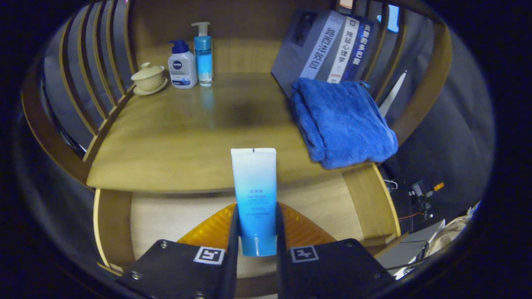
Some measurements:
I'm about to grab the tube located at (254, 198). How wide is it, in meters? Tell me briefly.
For the tube located at (254, 198), the width is 0.033 m.

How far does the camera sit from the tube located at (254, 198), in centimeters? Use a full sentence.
The tube located at (254, 198) appears at a camera distance of 12.9 cm.

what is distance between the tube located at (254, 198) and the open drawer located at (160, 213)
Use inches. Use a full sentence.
As the crow flies, the tube located at (254, 198) to the open drawer located at (160, 213) is 10.2 in.

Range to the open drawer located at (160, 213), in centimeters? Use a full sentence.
The open drawer located at (160, 213) appears at a camera distance of 25.8 cm.

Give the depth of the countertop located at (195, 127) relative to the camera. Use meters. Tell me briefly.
The countertop located at (195, 127) sits 0.260 m from the camera.

